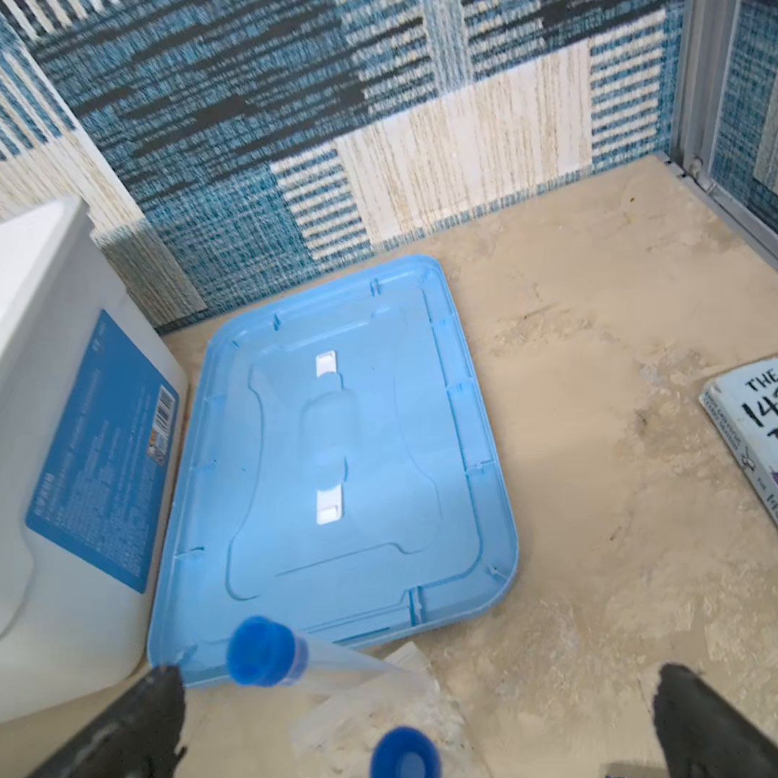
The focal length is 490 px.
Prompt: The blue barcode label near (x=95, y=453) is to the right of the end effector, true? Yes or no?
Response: No.

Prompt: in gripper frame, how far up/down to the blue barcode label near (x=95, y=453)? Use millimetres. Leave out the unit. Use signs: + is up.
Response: -75

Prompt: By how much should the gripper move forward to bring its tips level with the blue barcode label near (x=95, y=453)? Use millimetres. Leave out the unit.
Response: 222

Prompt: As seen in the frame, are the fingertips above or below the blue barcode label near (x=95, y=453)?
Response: Below.

